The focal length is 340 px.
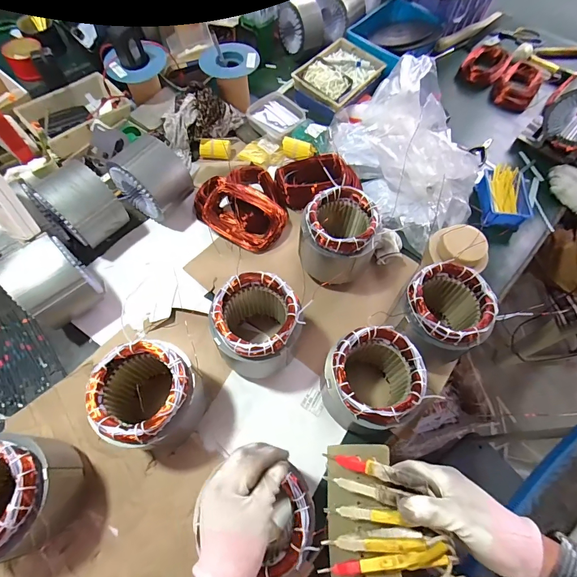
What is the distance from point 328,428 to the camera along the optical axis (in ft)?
2.059

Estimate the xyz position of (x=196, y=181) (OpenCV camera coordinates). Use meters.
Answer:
(-0.241, -0.280, 0.897)

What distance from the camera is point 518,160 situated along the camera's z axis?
101.3cm

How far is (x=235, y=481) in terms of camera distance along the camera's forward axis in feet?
1.177

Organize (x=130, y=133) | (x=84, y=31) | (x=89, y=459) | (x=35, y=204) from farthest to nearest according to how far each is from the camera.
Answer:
(x=84, y=31) > (x=130, y=133) > (x=35, y=204) > (x=89, y=459)

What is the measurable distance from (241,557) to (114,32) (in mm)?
1061

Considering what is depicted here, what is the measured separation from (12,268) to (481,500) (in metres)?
0.812

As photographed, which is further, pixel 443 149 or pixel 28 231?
pixel 443 149

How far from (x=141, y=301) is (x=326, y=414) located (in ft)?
1.458

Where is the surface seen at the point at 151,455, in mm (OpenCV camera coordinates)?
(-241, 294, 605)

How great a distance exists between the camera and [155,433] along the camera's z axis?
0.490 meters

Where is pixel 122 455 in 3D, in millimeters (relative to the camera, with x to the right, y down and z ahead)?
(-293, 295, 606)

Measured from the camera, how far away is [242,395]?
0.651 meters

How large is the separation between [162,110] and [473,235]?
0.850 meters

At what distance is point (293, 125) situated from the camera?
3.102 feet

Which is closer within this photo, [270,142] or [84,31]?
[270,142]

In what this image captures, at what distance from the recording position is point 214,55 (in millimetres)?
900

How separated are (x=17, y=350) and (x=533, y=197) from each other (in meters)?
1.270

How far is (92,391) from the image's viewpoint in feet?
1.612

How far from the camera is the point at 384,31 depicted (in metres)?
1.149

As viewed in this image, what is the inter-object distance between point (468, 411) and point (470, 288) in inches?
34.58

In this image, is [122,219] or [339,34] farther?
[339,34]

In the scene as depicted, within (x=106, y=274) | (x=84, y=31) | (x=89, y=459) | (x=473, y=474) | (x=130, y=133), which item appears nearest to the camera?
(x=89, y=459)
